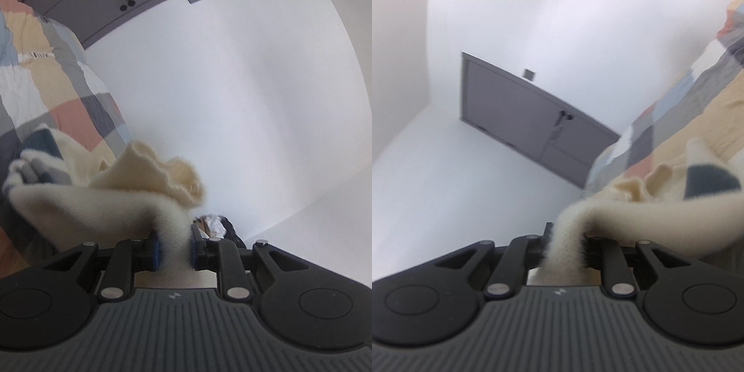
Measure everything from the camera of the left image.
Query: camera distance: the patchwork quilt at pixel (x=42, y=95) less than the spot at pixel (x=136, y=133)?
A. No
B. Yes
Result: B. Yes
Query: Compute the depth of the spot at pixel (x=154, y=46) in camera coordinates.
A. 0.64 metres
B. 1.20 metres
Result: B. 1.20 metres
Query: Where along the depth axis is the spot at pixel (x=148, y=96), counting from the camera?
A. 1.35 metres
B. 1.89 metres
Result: A. 1.35 metres
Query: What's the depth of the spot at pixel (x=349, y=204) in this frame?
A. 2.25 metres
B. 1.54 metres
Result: B. 1.54 metres
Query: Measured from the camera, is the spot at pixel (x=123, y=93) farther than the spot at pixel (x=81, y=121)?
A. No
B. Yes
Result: B. Yes
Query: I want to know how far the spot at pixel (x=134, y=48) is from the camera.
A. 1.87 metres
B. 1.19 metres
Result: B. 1.19 metres
